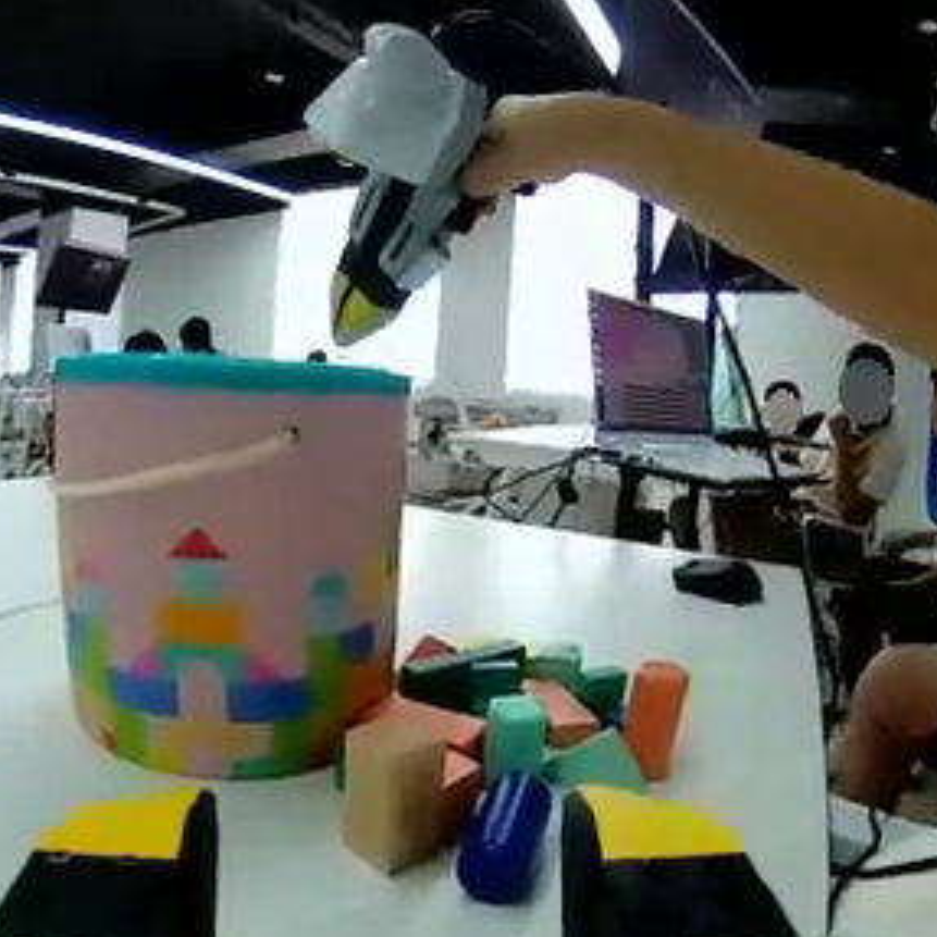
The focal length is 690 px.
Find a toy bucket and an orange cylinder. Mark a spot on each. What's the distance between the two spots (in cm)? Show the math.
Toy bucket: at (230, 488), depth: about 29.1 cm
Orange cylinder: at (664, 683), depth: about 31.9 cm
Offset across the image: about 23.2 cm
Depth offset = 31.9 - 29.1 = 2.8 cm
Total distance = sqrt(offset across the image^2 + depth offset^2) = sqrt(23.2^2 + 2.8^2) = 23.4 cm
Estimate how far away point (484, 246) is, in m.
4.91
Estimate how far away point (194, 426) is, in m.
0.28
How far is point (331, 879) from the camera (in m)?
0.25
